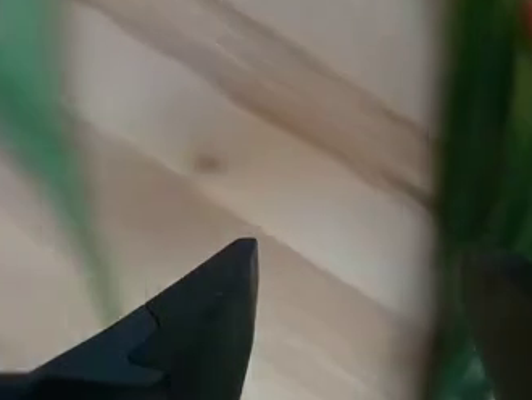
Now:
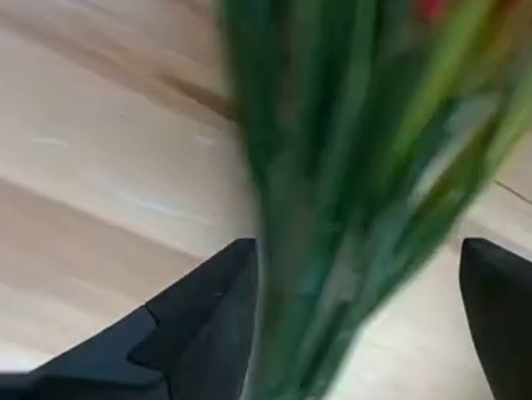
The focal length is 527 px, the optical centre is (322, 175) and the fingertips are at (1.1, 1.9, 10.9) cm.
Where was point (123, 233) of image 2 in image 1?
[346, 287]
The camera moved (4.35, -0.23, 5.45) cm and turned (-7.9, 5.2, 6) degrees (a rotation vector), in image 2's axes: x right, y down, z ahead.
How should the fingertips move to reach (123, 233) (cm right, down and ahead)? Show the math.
Same point in image 1: (346, 287)
Lens distortion: small
With the camera's turn undone = (346, 287) rotated by (7.9, -5.2, -6) degrees = (306, 212)
Shift in x = 306 − 123 = 183 px
Pixels from centre = 306 − 322 = -16 px
Depth = (focal length × move right − pixels from centre × move ahead) ÷ shift = (527 × 4.35 − (-16) × 5.45) ÷ 183 = (2292.45 − (-87.2)) ÷ 183 = 2379.65 ÷ 183 = 13.0 cm
Right of the camera = (x − centre x) × depth ÷ focal length = (123 − 322) × 13.0 ÷ 527 = -4.9 cm
Down from the camera = (y − centre y) × depth ÷ focal length = (233 − 175) × 13.0 ÷ 527 = 1.4 cm
From the fingertips = (right, down, depth) − fingertips = (-4.9, 1.4, 13.0) − (1.1, 1.9, 10.9) = (-6.0, -0.5, 2.1) cm
Would closing now pinch that exact spot? no
